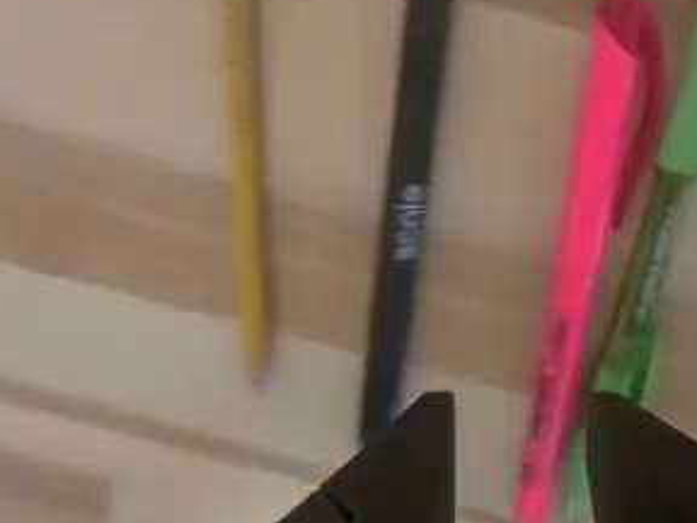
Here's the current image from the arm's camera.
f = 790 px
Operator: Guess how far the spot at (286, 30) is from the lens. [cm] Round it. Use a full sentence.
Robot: The camera sees the spot at (286, 30) at a depth of 18 cm.
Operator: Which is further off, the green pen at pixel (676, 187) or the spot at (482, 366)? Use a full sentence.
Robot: For the green pen at pixel (676, 187) versus the spot at (482, 366), the deeper object is the spot at (482, 366).
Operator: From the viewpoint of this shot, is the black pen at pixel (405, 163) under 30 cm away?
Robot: yes
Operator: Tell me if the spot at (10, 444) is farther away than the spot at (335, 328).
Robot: yes
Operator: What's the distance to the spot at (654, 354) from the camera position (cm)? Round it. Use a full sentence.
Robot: By my estimate, the spot at (654, 354) is 19 cm from the camera.
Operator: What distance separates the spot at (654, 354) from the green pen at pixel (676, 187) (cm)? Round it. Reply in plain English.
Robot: Straight-line distance, the spot at (654, 354) to the green pen at pixel (676, 187): 4 cm.
